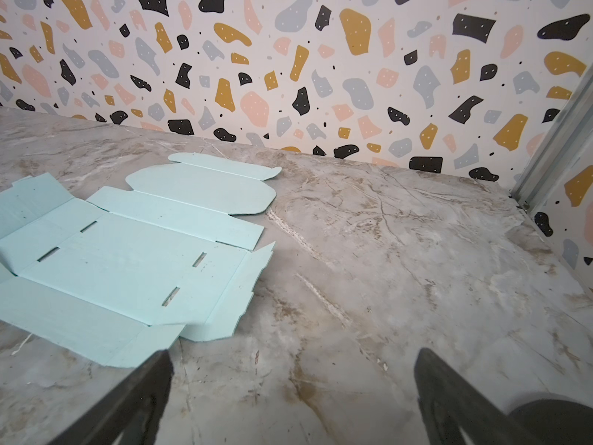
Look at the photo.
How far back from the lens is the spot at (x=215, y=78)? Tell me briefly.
Somewhere near 45.9 cm.

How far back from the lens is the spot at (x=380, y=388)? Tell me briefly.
Somewhere near 18.1 cm.

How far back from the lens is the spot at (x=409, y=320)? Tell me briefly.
Somewhere near 22.2 cm.

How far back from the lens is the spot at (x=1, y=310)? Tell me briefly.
Somewhere near 19.2 cm.

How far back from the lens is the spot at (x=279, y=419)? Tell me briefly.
Somewhere near 16.3 cm.

